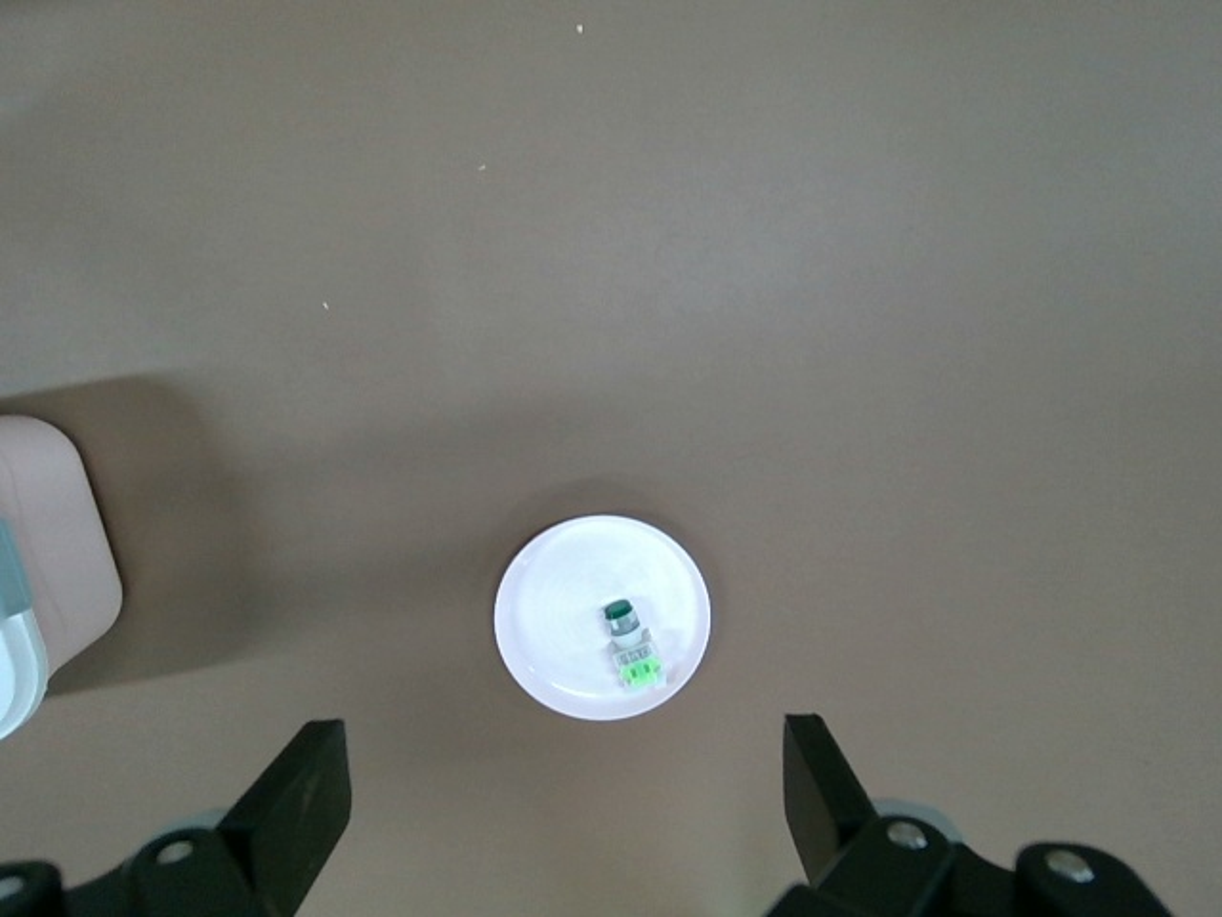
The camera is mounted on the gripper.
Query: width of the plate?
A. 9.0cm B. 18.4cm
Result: B.
